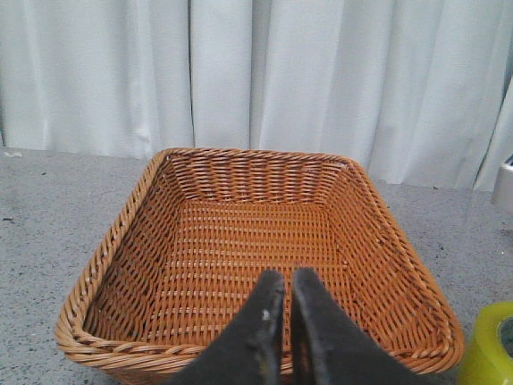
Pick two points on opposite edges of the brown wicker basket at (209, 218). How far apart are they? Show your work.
Actual size: about 24.5 cm
Opposite edges: (79, 277), (414, 251)
Size in pixels = sqrt((414 - 79)^2 + (277 - 251)^2) = 336 px
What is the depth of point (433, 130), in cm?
62.5
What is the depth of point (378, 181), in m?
0.68
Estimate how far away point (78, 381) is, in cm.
29.2
